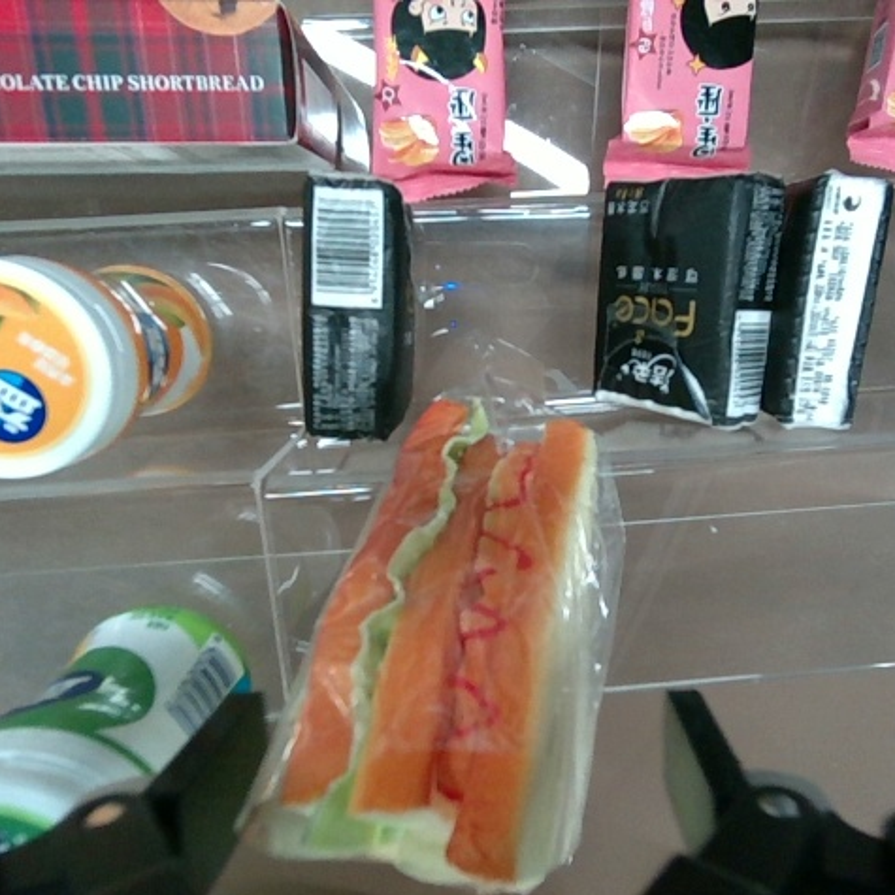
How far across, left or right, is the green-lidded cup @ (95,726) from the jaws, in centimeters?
left 8.1 cm

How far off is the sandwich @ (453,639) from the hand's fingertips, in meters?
0.026 m

